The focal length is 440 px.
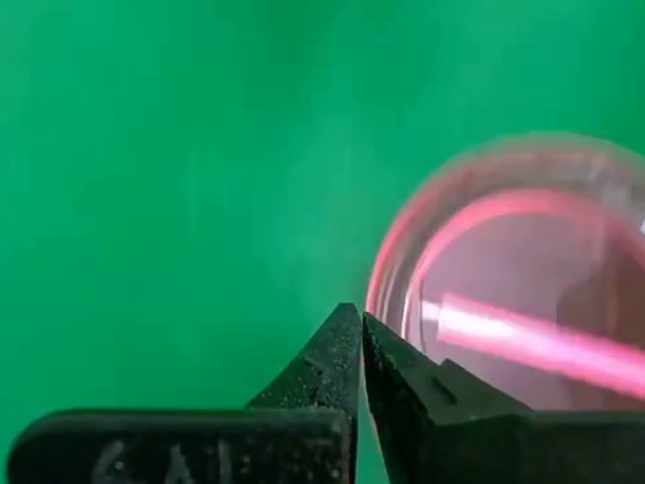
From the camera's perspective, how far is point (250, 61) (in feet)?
0.592

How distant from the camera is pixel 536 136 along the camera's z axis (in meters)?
0.191

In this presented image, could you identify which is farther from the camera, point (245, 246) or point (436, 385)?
point (245, 246)

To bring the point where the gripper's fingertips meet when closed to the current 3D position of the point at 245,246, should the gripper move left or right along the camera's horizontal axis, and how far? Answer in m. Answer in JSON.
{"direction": "left", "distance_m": 0.036}

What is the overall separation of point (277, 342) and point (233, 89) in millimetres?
102

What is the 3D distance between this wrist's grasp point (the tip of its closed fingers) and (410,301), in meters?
0.060

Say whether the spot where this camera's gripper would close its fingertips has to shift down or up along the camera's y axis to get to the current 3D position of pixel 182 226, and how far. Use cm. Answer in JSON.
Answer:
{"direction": "up", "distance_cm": 2.5}

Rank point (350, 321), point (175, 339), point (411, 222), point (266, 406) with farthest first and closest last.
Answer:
point (411, 222) > point (175, 339) > point (350, 321) > point (266, 406)

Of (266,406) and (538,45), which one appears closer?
(266,406)

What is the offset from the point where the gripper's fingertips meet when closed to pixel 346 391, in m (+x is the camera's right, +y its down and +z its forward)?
(-0.004, 0.003, -0.044)

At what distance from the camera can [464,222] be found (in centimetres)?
17.6

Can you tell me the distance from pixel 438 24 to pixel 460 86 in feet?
0.107

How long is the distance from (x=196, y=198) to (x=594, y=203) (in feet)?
0.538

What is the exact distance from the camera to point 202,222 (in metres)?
0.160

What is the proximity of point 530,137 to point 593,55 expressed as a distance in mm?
60

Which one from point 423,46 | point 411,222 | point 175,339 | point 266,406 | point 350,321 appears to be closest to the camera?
point 266,406

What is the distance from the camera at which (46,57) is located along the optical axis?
16.8cm

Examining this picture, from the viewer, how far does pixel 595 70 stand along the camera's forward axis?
8.10 inches

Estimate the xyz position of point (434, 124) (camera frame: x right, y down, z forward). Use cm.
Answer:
(4.7, -5.0, 18.5)

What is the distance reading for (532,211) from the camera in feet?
0.595

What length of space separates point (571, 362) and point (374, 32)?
0.158 m

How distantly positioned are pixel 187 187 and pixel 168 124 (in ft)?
0.090

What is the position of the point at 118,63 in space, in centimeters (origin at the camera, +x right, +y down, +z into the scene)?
(-8.2, -7.1, 17.2)

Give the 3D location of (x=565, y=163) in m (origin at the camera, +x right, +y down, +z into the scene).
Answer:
(0.104, -0.034, 0.190)

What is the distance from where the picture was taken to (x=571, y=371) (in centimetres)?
16.6

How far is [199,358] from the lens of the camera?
0.148 metres

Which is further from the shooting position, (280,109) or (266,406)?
(280,109)
